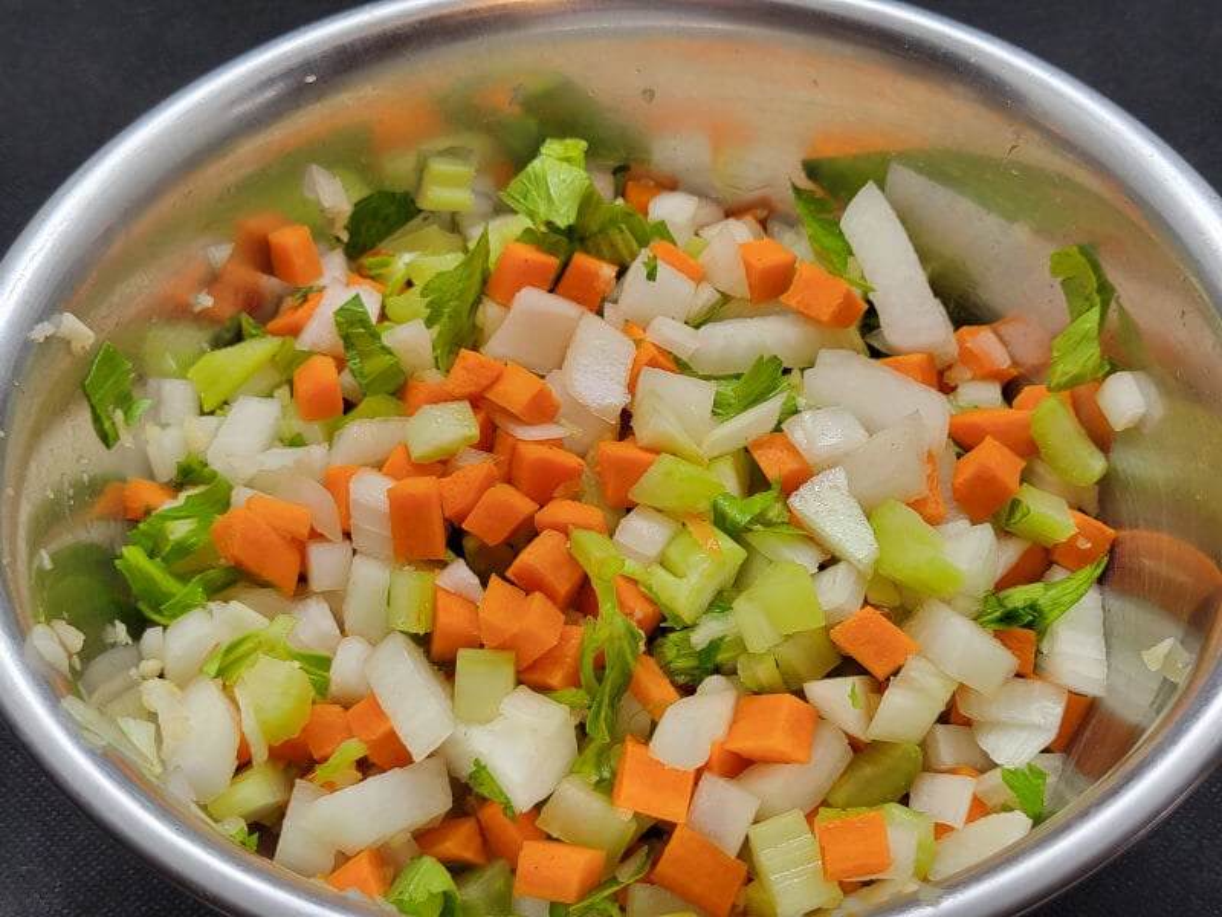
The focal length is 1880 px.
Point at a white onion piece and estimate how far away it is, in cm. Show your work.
Pixel: (897, 278)
Edge pixels: (857, 193), (940, 364)
Span in the image = √((940 − 857)² + (364 − 193)²) = 190 px
Real span ≈ 3.8 cm
Distance = focal length × real span / span in the image = 1880 × 3.8 / 190 = 37.6 cm
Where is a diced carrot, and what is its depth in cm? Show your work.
Pixel: (872, 642)
Edge pixels: (837, 624), (906, 659)
Span in the image = √((906 − 837)² + (659 − 624)²) = 77 px
Real span ≈ 1.4 cm
Distance = focal length × real span / span in the image = 1880 × 1.4 / 77 = 34.2 cm
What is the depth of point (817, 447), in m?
0.347
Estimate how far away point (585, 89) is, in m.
0.388
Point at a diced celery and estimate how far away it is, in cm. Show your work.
Pixel: (677, 486)
Edge pixels: (633, 485), (723, 489)
Span in the image = √((723 − 633)² + (489 − 485)²) = 90 px
Real span ≈ 1.6 cm
Distance = focal length × real span / span in the image = 1880 × 1.6 / 90 = 33.4 cm
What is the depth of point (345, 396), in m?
0.374
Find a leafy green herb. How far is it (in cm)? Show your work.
Pixel: (1082, 318)
Edge pixels: (1077, 384), (1083, 245)
Span in the image = √((1083 − 1077)² + (384 − 245)²) = 139 px
Real span ≈ 2.7 cm
Distance = focal length × real span / span in the image = 1880 × 2.7 / 139 = 36.5 cm
